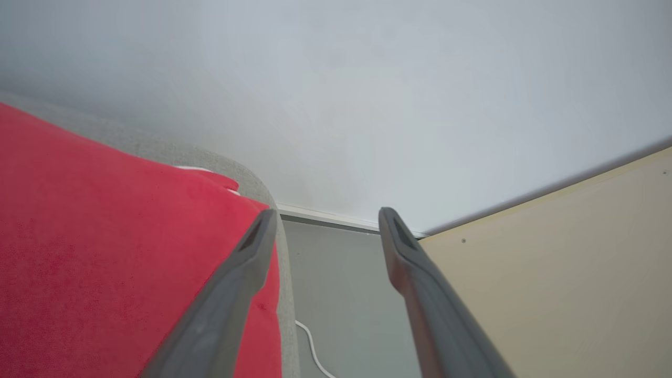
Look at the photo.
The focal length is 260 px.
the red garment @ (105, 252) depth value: 11.9 centimeters
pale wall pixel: (368, 95)
